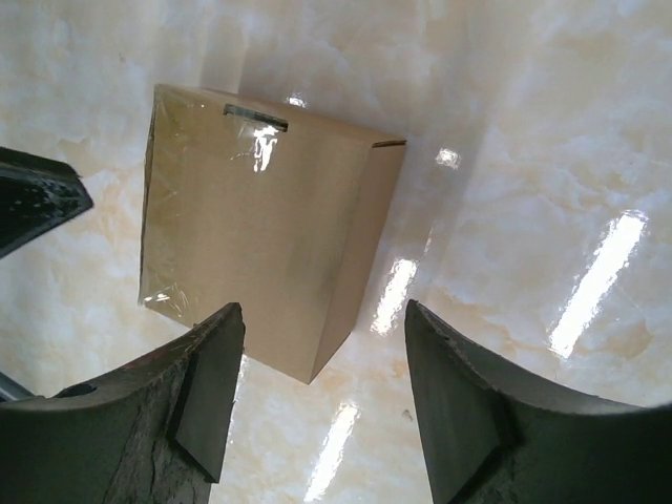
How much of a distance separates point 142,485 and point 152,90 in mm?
243

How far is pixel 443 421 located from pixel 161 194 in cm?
15.5

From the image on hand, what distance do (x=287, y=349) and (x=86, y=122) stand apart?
21.8 centimetres

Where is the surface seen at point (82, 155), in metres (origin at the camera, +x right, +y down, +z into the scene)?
(-0.178, -0.070, 0.286)

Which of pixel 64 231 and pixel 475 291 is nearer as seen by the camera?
pixel 475 291

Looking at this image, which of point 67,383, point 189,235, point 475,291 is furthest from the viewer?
point 67,383

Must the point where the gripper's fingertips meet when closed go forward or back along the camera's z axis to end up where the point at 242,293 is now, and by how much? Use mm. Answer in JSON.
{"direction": "forward", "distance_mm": 40}

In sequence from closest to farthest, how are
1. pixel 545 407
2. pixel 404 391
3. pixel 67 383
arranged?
pixel 545 407, pixel 404 391, pixel 67 383

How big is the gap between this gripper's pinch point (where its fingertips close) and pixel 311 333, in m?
0.04

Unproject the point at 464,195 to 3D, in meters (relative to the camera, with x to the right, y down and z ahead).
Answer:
(0.063, -0.029, 0.201)

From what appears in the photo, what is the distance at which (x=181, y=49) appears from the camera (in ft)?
0.78

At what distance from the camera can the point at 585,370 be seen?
0.659 feet

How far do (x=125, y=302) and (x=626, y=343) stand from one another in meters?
0.32

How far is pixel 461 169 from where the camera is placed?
0.20 meters

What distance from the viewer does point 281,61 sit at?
0.712ft

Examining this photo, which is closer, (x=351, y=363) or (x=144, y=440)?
(x=144, y=440)

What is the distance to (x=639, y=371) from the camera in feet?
0.63

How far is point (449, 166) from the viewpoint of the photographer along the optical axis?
0.20m

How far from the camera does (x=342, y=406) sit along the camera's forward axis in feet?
0.85

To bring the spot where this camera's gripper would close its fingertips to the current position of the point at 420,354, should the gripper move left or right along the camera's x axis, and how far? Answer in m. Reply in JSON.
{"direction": "right", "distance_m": 0.030}

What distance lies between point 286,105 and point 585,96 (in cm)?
14.2

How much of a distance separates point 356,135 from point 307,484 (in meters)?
0.24

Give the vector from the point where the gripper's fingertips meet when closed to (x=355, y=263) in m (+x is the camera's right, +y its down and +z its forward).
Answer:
(0.013, -0.017, 0.040)

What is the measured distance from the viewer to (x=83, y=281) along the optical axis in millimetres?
319

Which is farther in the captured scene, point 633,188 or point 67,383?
point 67,383

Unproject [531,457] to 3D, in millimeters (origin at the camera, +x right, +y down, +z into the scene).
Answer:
(28, 29, 58)

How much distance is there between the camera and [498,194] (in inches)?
7.68
